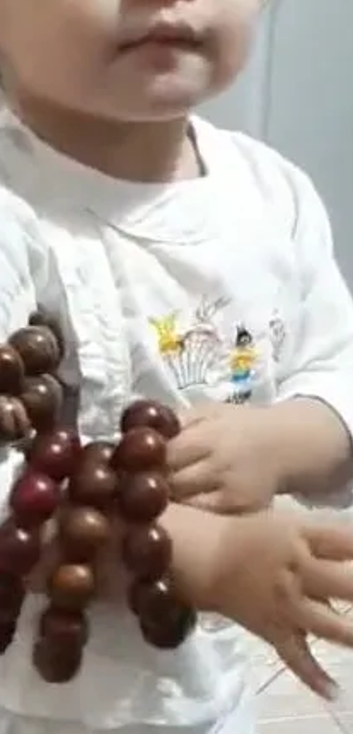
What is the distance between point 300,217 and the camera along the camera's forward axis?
71cm

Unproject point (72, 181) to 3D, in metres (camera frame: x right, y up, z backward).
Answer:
(-0.04, 0.07, -0.62)

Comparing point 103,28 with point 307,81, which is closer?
point 103,28

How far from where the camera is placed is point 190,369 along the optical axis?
0.64 m

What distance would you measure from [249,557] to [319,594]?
0.03 meters

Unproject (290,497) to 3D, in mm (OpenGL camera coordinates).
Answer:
(46, -52, -646)

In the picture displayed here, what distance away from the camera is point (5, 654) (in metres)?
0.60

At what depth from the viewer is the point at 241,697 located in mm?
699

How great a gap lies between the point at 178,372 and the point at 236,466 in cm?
7

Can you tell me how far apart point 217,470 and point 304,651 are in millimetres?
93

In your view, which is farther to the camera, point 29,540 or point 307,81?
point 307,81

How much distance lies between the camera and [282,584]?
0.49 metres

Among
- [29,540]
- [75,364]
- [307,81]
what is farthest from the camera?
[307,81]

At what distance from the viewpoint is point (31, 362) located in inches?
21.9

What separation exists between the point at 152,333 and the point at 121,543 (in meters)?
0.13

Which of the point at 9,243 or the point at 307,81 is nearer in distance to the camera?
the point at 9,243

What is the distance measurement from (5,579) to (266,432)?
0.14 metres

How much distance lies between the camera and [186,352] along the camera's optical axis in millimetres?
640

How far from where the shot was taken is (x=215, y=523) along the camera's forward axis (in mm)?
521

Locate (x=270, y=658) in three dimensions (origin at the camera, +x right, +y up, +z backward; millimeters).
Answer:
(83, -256, -1416)

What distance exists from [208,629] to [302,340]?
5.2 inches

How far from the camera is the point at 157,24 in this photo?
57cm

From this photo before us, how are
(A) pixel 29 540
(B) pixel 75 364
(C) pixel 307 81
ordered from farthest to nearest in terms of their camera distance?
(C) pixel 307 81, (B) pixel 75 364, (A) pixel 29 540
